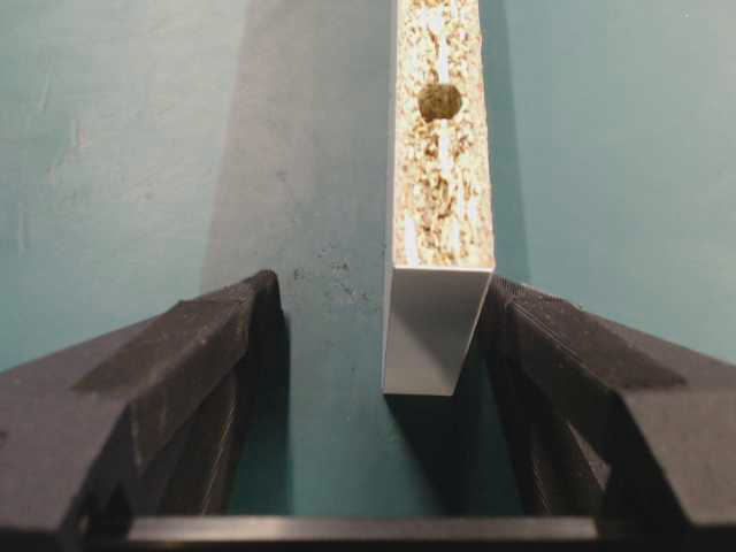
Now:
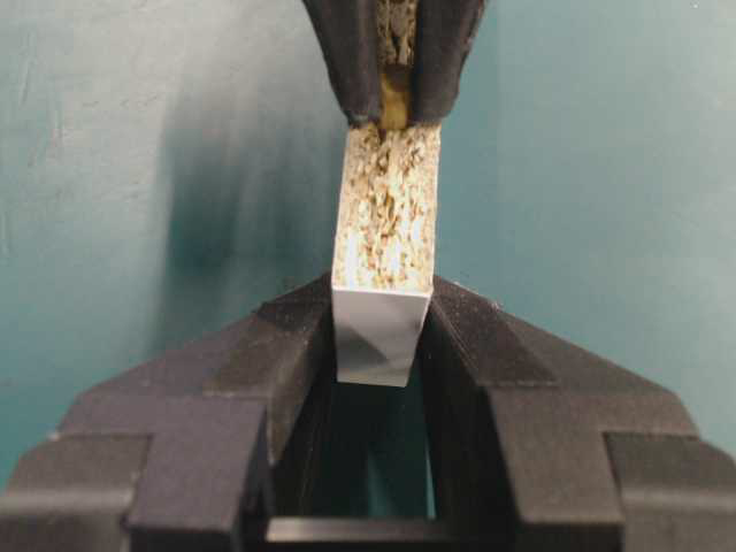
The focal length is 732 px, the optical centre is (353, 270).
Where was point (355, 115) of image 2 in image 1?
moved
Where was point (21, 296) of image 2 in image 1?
[35, 290]
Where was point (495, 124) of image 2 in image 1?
[497, 127]
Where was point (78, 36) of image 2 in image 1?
[97, 55]
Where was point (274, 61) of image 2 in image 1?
[283, 74]
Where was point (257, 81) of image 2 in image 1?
[266, 92]
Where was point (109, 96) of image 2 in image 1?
[125, 107]
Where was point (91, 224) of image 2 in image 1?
[105, 223]
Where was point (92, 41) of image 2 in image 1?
[110, 60]
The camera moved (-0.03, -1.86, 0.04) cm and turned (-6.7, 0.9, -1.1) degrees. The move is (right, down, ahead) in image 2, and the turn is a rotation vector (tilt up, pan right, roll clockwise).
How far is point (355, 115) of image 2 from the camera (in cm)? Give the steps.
In image 1: it moved, so can't triangulate
Depth ≈ 11.5 cm
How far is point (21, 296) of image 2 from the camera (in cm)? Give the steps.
In image 1: (35, 290)
Lens distortion: small
Without the rotation = (35, 290) rotated by (6.7, -0.9, 1.1) degrees = (20, 198)
Shift in y = 198 − 296 = -98 px
Pixels from centre = 198 − 270 = -72 px
Depth = (focal length × move down − pixels from centre × move ahead) / shift = (732 × (-1.86) − (-72) × 0.04) / (-98) = (-1361.52 − (-2.88)) / (-98) = -1358.64 / (-98) = 13.9 cm
